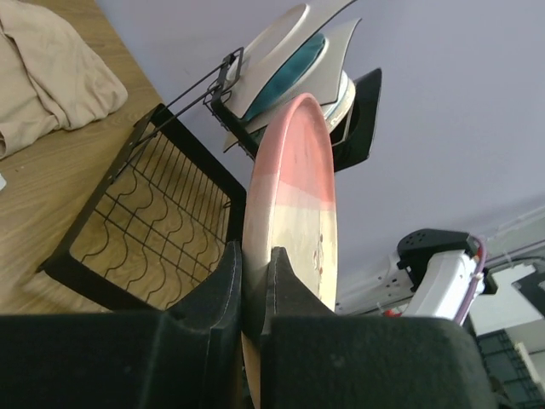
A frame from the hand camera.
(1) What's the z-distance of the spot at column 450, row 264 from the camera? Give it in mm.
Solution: 448
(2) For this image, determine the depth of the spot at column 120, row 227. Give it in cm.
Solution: 50.1
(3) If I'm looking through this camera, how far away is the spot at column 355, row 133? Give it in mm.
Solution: 492
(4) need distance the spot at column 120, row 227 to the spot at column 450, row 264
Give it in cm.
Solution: 47.6
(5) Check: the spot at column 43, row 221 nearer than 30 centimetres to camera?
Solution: no
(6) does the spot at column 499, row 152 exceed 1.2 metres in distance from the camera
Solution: no
